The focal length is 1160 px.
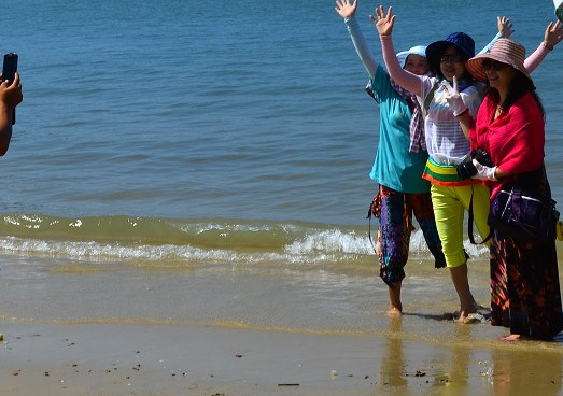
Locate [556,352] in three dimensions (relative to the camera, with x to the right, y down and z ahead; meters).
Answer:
(1.39, 0.78, 5.91)

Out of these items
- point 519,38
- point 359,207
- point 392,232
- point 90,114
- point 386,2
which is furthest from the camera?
point 386,2

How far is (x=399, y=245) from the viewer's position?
667 centimetres

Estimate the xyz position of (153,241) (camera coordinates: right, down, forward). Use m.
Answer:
(-1.08, 0.37, 9.78)

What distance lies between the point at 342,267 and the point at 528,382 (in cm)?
325

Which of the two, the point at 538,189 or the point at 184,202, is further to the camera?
the point at 184,202

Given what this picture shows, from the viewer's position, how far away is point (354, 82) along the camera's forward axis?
19595 mm

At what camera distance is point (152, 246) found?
940 cm

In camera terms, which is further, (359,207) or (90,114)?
(90,114)

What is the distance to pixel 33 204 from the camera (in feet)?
36.8

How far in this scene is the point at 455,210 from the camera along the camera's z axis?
6.34 m

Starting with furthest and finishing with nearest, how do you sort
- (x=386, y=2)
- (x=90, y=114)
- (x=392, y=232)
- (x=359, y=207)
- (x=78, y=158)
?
(x=386, y=2) > (x=90, y=114) > (x=78, y=158) > (x=359, y=207) > (x=392, y=232)

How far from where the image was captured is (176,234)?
390 inches

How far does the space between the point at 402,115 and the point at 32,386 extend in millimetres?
2495

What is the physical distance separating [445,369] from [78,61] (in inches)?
827

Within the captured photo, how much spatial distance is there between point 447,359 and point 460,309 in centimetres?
116

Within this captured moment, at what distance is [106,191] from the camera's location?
464 inches

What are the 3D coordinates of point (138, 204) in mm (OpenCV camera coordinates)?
(-1383, 67, 11188)

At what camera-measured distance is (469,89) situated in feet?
20.2

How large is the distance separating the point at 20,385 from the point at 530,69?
304cm

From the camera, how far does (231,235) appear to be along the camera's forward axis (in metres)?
9.73

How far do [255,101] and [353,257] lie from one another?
9196 millimetres
